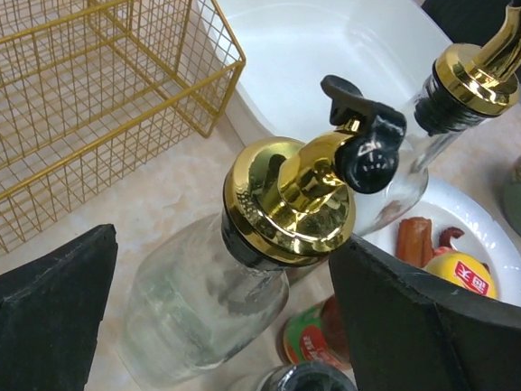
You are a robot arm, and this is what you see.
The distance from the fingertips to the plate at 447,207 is 390 millimetres.
